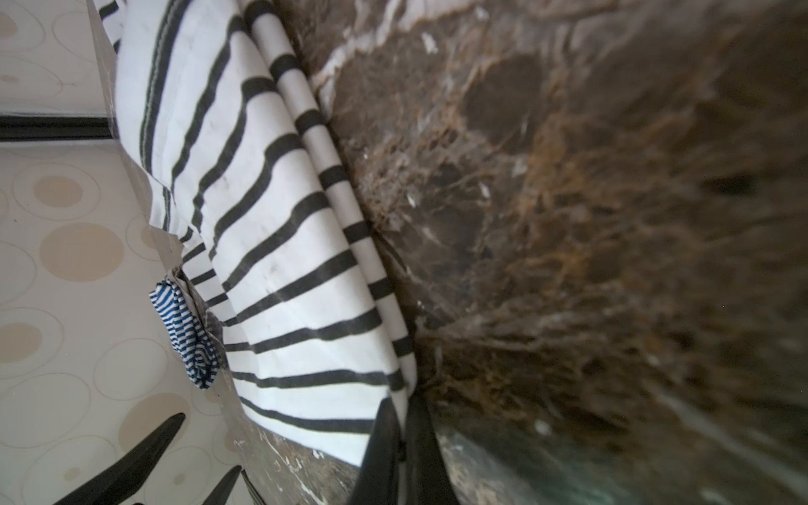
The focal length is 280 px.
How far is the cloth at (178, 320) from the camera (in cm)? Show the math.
Physical size ~ 14.9 cm
Edge pixels: (158, 282), (212, 382)
Apparent size = sqrt((212 - 158)**2 + (382 - 282)**2) = 114 px
Distance from the camera = focal length * physical size / apparent size = 280 * 14.9 / 114 = 36.6 cm
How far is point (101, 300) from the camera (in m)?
0.53
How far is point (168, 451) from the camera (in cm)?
55.5
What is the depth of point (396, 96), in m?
0.07
